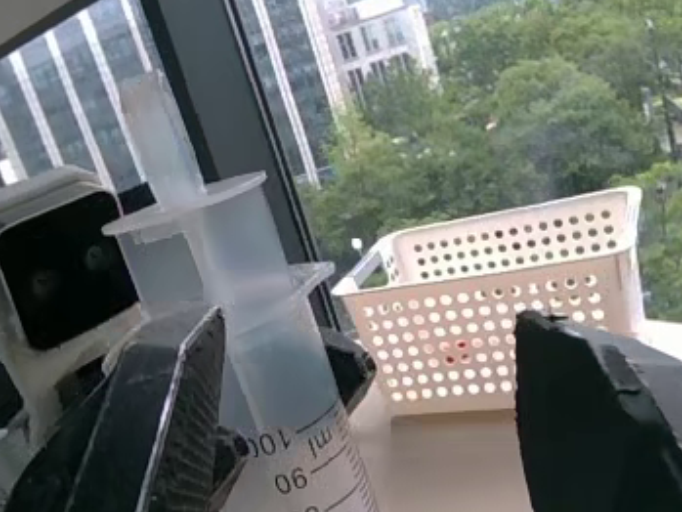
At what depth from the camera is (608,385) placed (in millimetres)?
75

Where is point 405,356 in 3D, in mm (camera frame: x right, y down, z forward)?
(54, 86, 651)

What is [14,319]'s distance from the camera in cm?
19.6

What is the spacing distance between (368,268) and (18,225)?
56.2 cm

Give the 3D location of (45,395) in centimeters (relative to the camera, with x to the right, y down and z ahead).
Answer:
(-8.2, 3.9, 20.7)

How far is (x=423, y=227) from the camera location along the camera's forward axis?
2.535 feet

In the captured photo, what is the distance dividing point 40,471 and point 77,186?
0.152 meters

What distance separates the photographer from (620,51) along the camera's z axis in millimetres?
964

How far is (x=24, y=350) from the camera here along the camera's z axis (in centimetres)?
19.9

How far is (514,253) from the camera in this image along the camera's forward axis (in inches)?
29.22

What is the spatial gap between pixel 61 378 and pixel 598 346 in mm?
163

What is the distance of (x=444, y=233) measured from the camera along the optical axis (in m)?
0.766

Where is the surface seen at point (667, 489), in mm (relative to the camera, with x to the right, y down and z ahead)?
(28, 20, 66)

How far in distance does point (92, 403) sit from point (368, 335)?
58.8 centimetres

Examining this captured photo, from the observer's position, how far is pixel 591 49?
3.213 ft

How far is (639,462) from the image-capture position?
69mm
